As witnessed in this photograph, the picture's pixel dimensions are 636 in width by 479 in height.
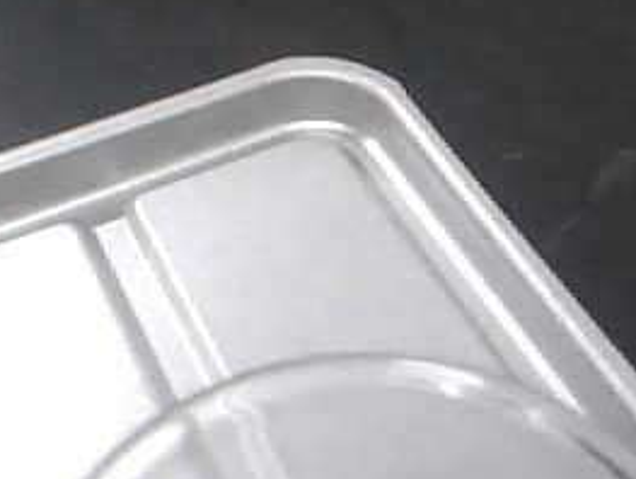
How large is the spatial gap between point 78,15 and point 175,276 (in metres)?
0.08

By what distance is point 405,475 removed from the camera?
106mm

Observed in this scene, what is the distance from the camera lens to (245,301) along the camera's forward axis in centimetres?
19.0

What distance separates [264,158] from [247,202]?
1.0 cm

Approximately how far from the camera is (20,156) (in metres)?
0.20

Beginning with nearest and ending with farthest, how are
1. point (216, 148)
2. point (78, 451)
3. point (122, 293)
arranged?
point (78, 451) < point (122, 293) < point (216, 148)

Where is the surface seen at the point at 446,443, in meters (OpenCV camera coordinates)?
(0.012, 0.019, 0.108)

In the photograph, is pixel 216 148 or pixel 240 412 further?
pixel 216 148

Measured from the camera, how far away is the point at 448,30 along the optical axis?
0.780ft

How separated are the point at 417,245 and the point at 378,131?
1.00 inches

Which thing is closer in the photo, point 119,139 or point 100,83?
point 119,139

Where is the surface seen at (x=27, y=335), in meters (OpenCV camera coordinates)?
(-0.044, 0.015, 0.185)

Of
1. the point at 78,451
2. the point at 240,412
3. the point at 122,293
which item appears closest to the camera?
the point at 240,412

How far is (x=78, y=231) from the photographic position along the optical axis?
20.1cm

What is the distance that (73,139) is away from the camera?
20.2 centimetres

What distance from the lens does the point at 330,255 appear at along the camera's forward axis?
19.7 centimetres

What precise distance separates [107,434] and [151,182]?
0.05 meters

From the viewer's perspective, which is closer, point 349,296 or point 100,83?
point 349,296

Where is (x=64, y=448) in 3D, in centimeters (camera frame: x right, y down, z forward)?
(-3.6, 3.0, 17.1)

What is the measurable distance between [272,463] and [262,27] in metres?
0.15

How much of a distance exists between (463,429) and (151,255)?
9.9 centimetres

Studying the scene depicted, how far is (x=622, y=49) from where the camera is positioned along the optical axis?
0.23 metres

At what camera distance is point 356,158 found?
8.40 inches
